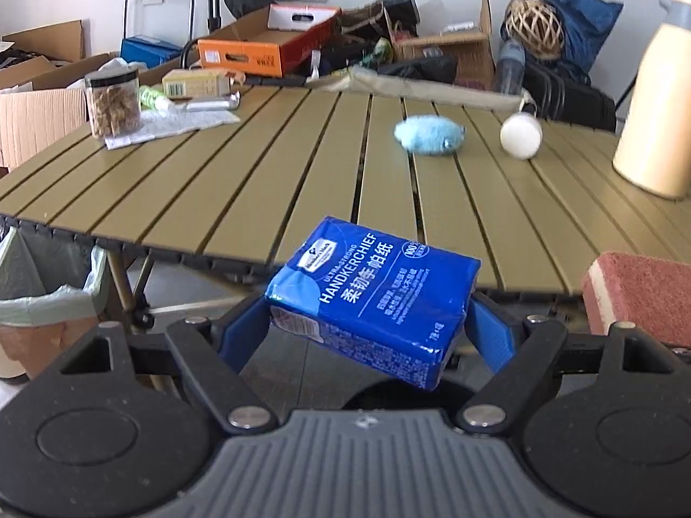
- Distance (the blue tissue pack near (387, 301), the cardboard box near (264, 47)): 75.8 centimetres
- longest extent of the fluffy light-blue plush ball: 9.3 centimetres
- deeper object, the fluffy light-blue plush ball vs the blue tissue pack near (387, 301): the fluffy light-blue plush ball
